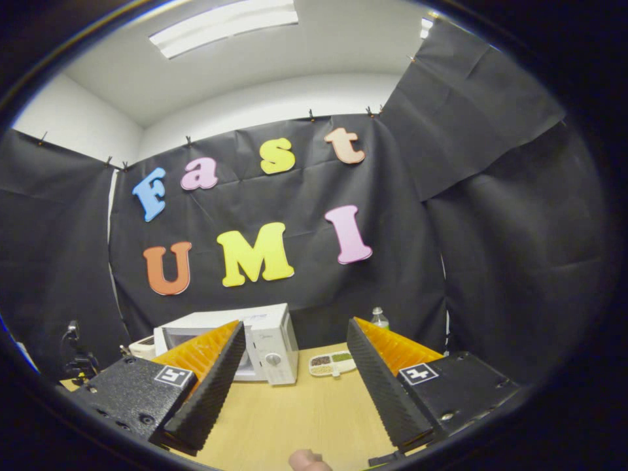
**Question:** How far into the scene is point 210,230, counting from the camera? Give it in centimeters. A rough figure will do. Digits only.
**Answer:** 94

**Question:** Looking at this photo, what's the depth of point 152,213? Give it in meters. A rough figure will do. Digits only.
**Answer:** 0.88

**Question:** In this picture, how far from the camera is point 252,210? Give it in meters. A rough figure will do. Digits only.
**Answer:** 0.97

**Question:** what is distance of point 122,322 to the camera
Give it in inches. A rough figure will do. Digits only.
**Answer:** 27

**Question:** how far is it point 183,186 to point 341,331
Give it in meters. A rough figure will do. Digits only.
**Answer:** 1.15

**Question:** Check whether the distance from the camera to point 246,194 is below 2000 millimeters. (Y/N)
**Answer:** Y

